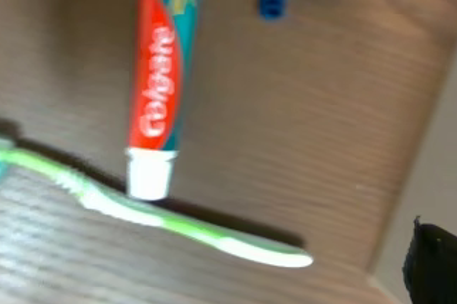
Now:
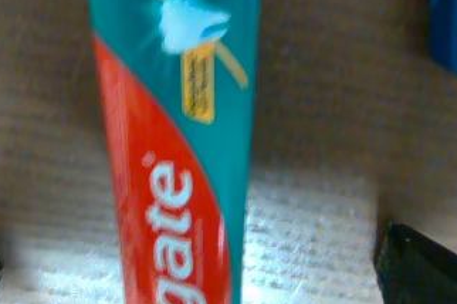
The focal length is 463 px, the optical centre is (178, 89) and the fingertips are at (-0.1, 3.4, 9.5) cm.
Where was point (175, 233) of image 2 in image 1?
[164, 54]
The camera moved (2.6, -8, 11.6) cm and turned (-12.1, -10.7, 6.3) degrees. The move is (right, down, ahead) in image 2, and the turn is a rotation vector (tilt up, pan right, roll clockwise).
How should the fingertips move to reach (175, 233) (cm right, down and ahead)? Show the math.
Same point in image 1: (164, 54)
Lens distortion: small
Corrected for the turn = (164, 54) rotated by (12.1, 10.7, -6.3) degrees = (243, -52)
Disparity in y = -52 - 233 = -285 px
Pixels from centre = -52 - 89 = -141 px
Depth = (focal length * move down - pixels from centre * move ahead) / disparity = (463 * (-8) - (-141) * 11.6) / (-285) = (-3704 - (-1635.6)) / (-285) = -2068.4 / (-285) = 7.3 cm
Right of the camera = (x - centre x) * depth / focal length = (175 - 178) * 7.3 / 463 = 0.0 cm
Down from the camera = (y - centre y) * depth / focal length = (233 - 89) * 7.3 / 463 = 2.3 cm
Offset = (right, down, depth) - fingertips = (0.0, 2.3, 7.3) - (-0.1, 3.4, 9.5) = (0.1, -1.1, -2.2) cm
If I closed now, would that point be between the fingertips? no
